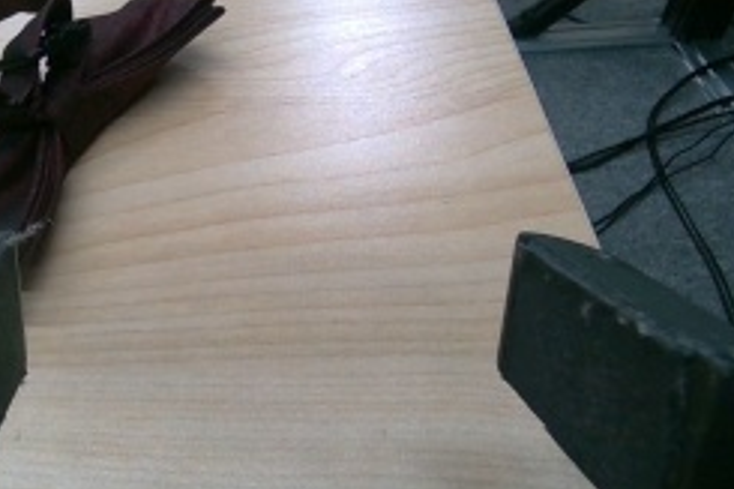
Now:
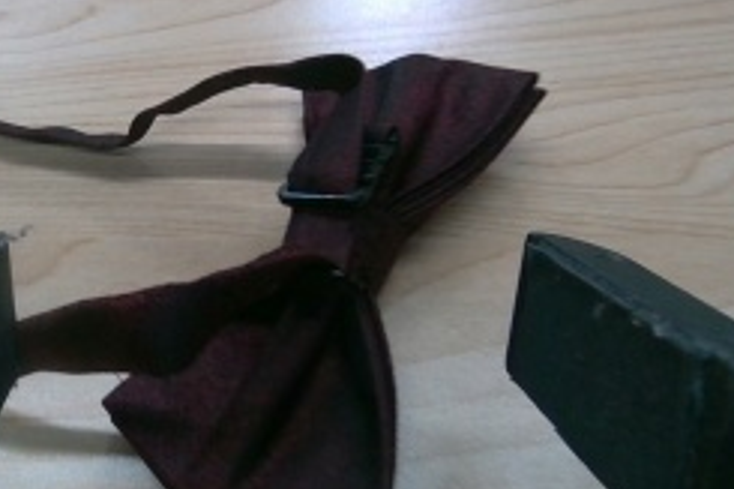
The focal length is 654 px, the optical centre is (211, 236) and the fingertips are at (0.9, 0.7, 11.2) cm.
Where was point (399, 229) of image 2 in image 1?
[93, 96]
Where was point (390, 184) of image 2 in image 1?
[87, 66]
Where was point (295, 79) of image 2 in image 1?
[34, 2]
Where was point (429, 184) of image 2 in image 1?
[119, 66]
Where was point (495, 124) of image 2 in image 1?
[174, 25]
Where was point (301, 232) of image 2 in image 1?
[5, 85]
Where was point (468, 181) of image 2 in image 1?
[152, 67]
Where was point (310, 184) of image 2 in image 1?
[13, 57]
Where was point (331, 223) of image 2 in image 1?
[24, 78]
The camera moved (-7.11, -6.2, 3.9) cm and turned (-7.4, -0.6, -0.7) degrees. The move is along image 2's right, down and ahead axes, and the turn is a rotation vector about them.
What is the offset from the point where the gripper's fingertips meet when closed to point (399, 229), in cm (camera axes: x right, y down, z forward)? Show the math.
In image 1: (93, 96)
Lens distortion: small
Without the rotation = (93, 96) rotated by (7.4, 0.6, 0.7) degrees = (98, 4)
Disparity in x = 98 - 399 = -301 px
Pixels from centre = 98 - 211 = -113 px
Depth = (focal length × move right - pixels from centre × move ahead) / disparity = (654 × (-7.11) - (-113) × 3.9) / (-301) = (-4649.94 - (-440.7)) / (-301) = -4209.24 / (-301) = 14.0 cm
Right of the camera = (x - centre x) × depth / focal length = (399 - 211) × 14.0 / 654 = 4.0 cm
Down from the camera = (y - centre y) × depth / focal length = (229 - 236) × 14.0 / 654 = -0.1 cm
From the fingertips = (right, down, depth) - fingertips = (4.0, -0.1, 14.0) - (0.9, 0.7, 11.2) = (3.1, -0.8, 2.8) cm
Between the fingers? no
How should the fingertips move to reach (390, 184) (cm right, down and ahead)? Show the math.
In image 1: (87, 66)
Lens distortion: small
Without the rotation = (87, 66) rotated by (7.4, 0.6, 0.7) degrees = (92, -29)
Disparity in x = 92 - 390 = -298 px
Pixels from centre = 92 - 211 = -119 px
Depth = (focal length × move right - pixels from centre × move ahead) / disparity = (654 × (-7.11) - (-119) × 3.9) / (-298) = (-4649.94 - (-464.1)) / (-298) = -4185.84 / (-298) = 14.0 cm
Right of the camera = (x - centre x) × depth / focal length = (390 - 211) × 14.0 / 654 = 3.8 cm
Down from the camera = (y - centre y) × depth / focal length = (184 - 236) × 14.0 / 654 = -1.1 cm
From the fingertips = (right, down, depth) - fingertips = (3.8, -1.1, 14.0) - (0.9, 0.7, 11.2) = (2.9, -1.8, 2.8) cm
Between the fingers? no
